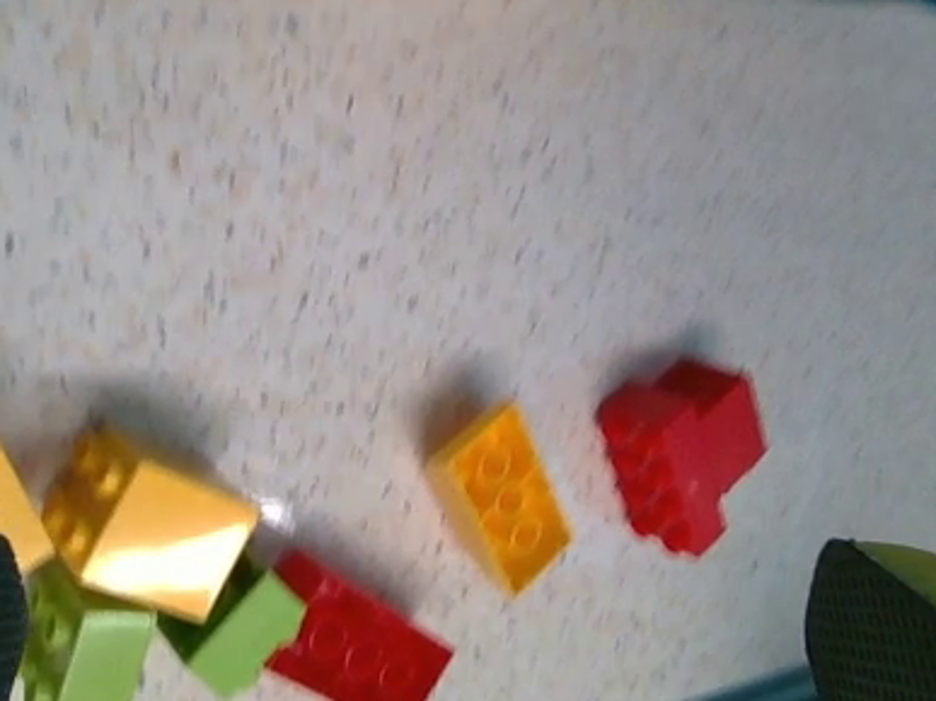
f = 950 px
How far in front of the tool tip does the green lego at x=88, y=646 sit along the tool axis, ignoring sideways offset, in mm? Ignoring sideways offset, the green lego at x=88, y=646 is ahead of the fingertips along the tool axis by 87 millimeters.
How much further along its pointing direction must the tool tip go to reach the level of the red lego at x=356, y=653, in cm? Along the tool axis, the red lego at x=356, y=653 sits beyond the tool tip by 12.8 centimeters.
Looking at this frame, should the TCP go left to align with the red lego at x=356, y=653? Yes
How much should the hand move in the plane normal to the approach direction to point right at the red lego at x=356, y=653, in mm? Aligning the claw with the red lego at x=356, y=653 in gripper coordinates takes 17 millimeters to the left and 167 millimeters down.
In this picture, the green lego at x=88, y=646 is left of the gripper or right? Aligning the TCP with the green lego at x=88, y=646 requires a shift to the left.
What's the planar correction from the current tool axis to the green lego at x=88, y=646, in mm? Aligning the claw with the green lego at x=88, y=646 in the gripper's own frame takes 78 millimeters to the left and 117 millimeters down.
